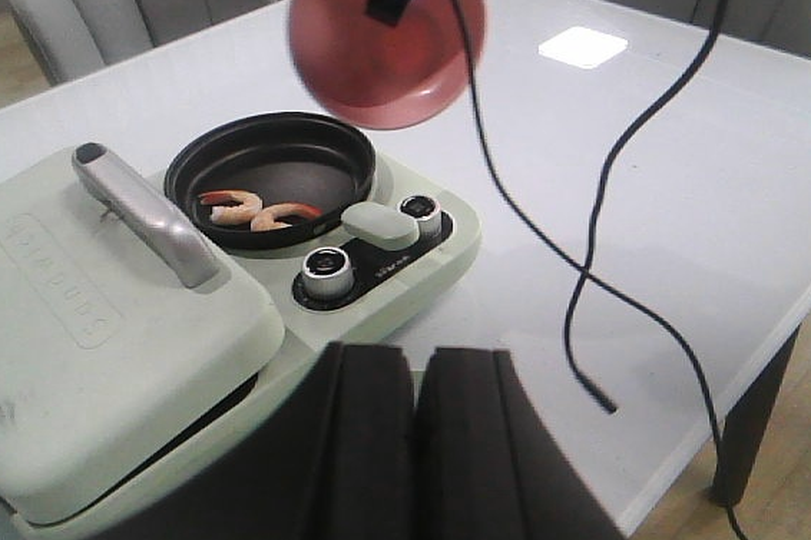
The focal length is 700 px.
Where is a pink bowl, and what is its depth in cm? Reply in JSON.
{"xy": [381, 76], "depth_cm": 48.1}
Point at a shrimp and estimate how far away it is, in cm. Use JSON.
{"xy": [225, 215], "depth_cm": 53.7}
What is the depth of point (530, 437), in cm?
8.9
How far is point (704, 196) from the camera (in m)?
0.630
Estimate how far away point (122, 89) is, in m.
0.833
